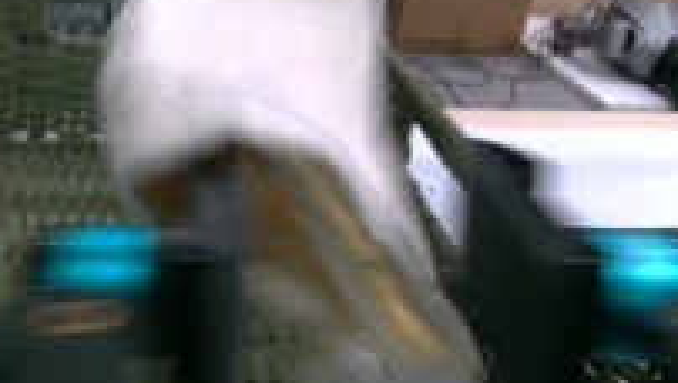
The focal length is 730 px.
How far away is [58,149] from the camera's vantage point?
17.57 inches

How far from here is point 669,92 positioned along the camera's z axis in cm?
260.2

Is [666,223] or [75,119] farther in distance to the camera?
[666,223]

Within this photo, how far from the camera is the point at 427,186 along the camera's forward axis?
1.084ft

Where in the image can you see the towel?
(276, 65)

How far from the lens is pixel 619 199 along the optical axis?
20.93 inches

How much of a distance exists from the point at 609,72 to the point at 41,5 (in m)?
2.648

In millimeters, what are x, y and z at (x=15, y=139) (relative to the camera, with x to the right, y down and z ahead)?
(-204, -33, 443)

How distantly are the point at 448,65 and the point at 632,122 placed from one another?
2.026 metres

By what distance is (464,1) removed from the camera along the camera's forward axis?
266.9 centimetres

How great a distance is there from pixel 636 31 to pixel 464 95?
74.2 cm

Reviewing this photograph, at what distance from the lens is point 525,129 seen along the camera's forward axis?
607mm

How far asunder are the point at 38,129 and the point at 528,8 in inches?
101.97

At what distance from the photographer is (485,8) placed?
2.711 meters

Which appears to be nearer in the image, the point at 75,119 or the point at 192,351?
the point at 192,351

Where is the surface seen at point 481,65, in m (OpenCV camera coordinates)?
(0.516, -0.463, 2.698)

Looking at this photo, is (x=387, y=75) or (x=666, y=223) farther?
(x=666, y=223)

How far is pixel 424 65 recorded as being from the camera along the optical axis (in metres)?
2.607
